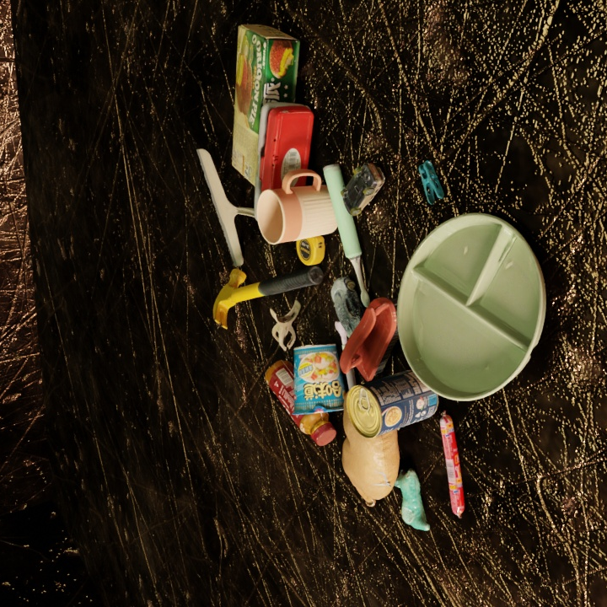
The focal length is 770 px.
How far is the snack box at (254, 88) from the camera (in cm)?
126.1
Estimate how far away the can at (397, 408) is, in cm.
108.9
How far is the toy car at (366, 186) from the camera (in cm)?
111.8
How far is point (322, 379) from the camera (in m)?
1.222
